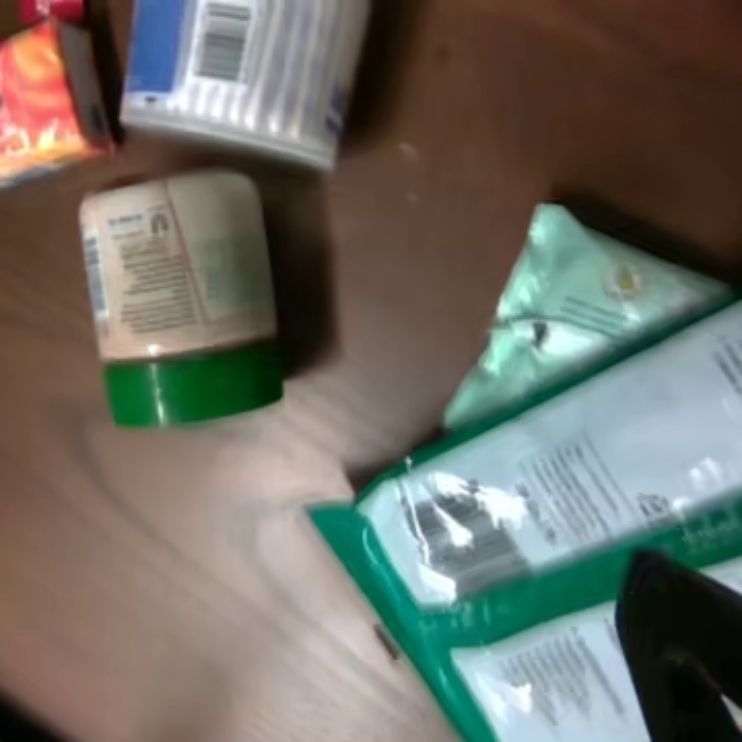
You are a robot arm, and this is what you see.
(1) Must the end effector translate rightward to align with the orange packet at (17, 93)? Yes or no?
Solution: No.
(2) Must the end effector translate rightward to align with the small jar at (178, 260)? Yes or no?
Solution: No.
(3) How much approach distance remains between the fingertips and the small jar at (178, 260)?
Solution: 140 millimetres.
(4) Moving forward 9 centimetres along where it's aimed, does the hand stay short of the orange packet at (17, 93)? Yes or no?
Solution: Yes.
